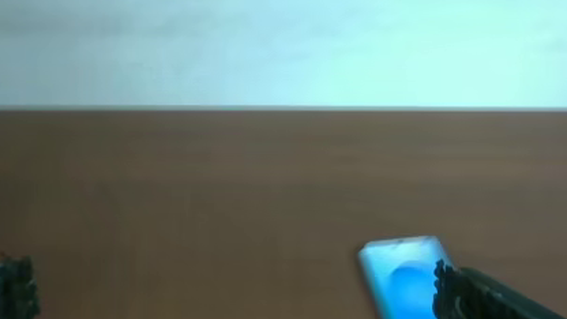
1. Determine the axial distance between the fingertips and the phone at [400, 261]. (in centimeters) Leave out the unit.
24.3
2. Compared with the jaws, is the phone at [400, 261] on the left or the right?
right
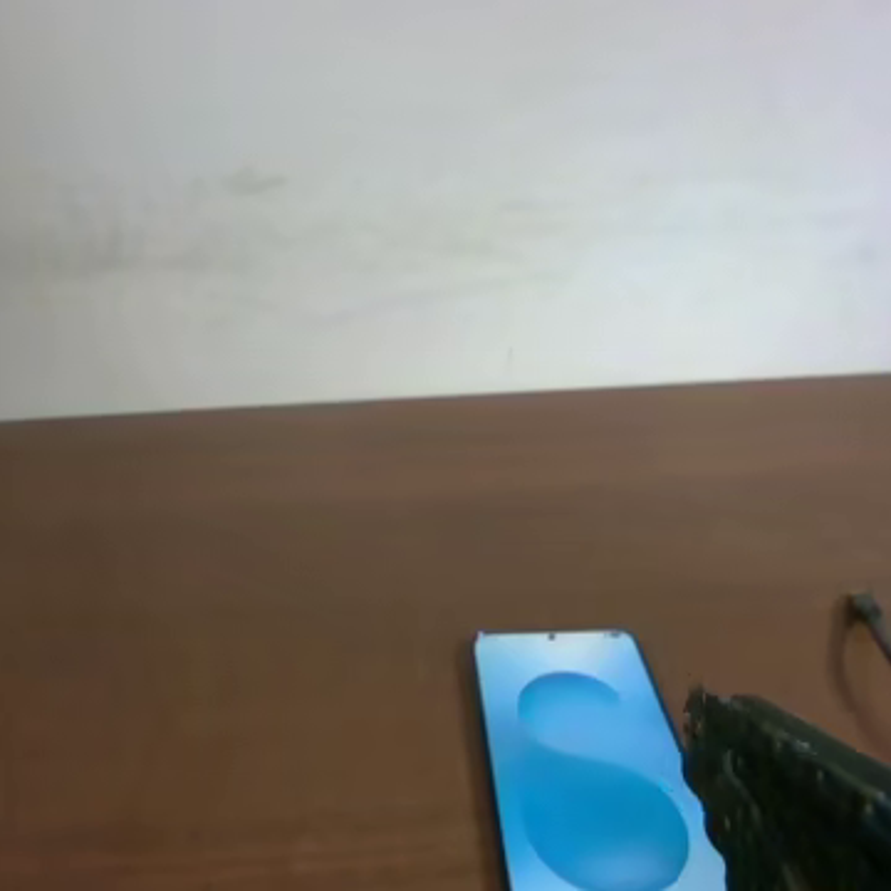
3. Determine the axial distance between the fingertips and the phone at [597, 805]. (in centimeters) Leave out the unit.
13.4
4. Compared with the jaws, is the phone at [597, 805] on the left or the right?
right
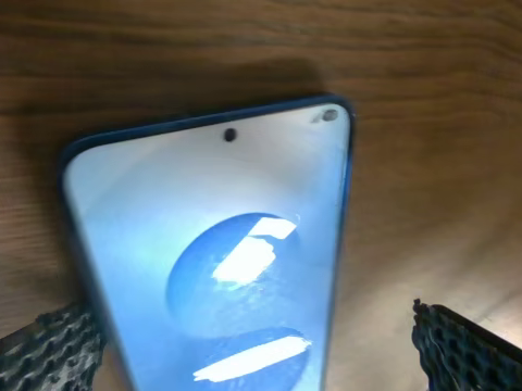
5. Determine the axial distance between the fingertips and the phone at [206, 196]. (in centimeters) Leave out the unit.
0.6
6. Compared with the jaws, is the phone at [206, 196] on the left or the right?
left
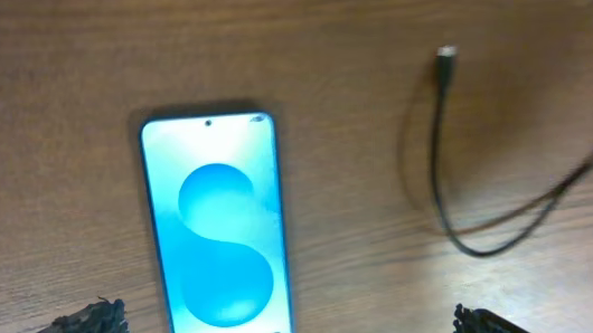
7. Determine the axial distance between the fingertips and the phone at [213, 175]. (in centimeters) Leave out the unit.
12.2
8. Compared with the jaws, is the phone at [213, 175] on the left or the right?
left
